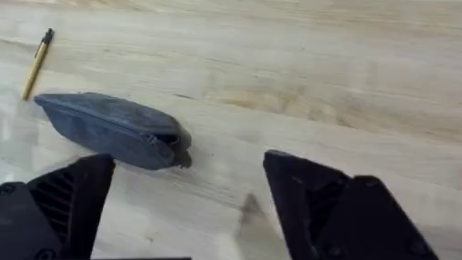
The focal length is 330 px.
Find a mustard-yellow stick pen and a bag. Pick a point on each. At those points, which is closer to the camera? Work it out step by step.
Mustard-yellow stick pen: pixel (42, 50), depth ≈ 62.4 cm
Bag: pixel (119, 127), depth ≈ 42.1 cm
Depths: 42.1 < 62.4
Closer: bag
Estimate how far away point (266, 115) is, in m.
0.448
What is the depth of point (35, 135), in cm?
58.4
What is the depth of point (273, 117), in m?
0.443
